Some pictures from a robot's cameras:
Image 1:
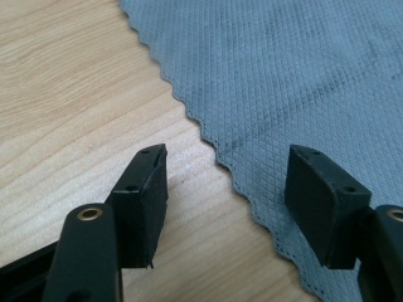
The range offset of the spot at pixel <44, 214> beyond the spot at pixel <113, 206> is 4 centimetres.
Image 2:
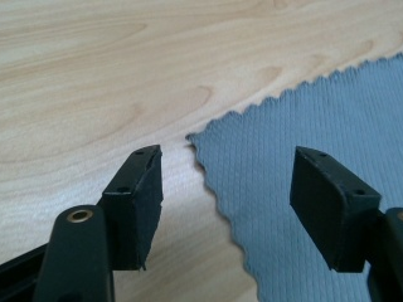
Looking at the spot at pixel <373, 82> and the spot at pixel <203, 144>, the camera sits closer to the spot at pixel <203, 144>.
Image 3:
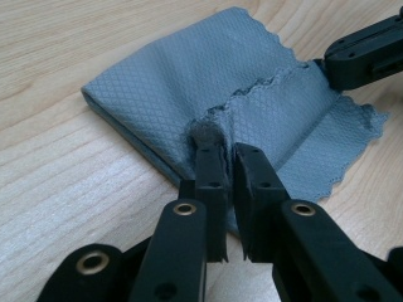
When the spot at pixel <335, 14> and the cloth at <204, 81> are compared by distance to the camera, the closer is the cloth at <204, 81>.
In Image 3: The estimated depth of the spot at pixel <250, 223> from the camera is 7 centimetres.
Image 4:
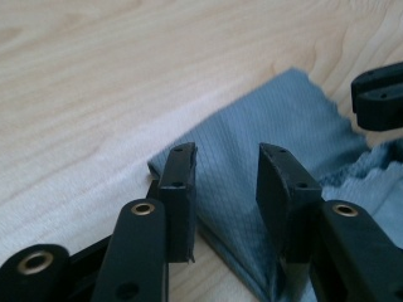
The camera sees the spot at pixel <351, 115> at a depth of 19 centimetres.
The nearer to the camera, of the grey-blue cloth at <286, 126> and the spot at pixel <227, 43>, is the grey-blue cloth at <286, 126>.
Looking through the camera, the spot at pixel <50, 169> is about 12 centimetres away.
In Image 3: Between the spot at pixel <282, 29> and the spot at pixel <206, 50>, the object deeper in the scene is the spot at pixel <282, 29>.
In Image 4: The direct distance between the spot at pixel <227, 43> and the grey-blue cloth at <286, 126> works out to 8 centimetres.
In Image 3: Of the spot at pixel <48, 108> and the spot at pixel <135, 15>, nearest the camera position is the spot at pixel <48, 108>.
